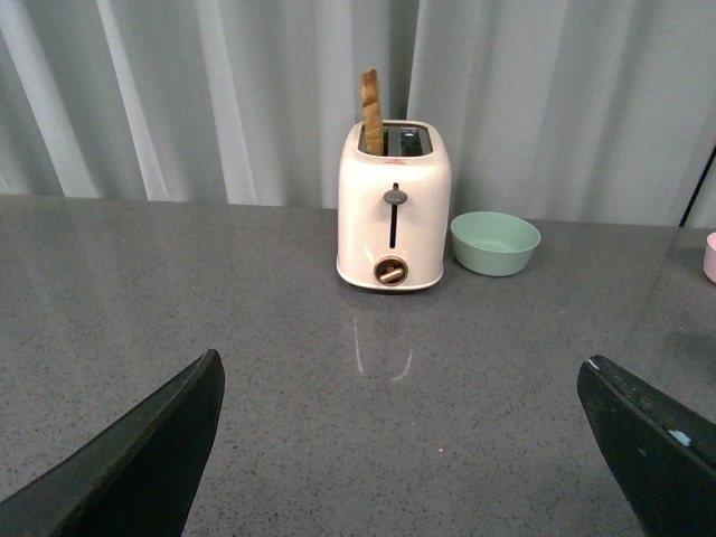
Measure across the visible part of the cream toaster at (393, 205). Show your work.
Real span ≈ 12.3 cm
Edge pixels: (338, 204), (447, 206)
Apparent span = √((447 − 338)² + (206 − 204)²) = 109 px
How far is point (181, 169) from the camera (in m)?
0.771
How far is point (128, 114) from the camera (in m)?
0.700
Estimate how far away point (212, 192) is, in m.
0.800
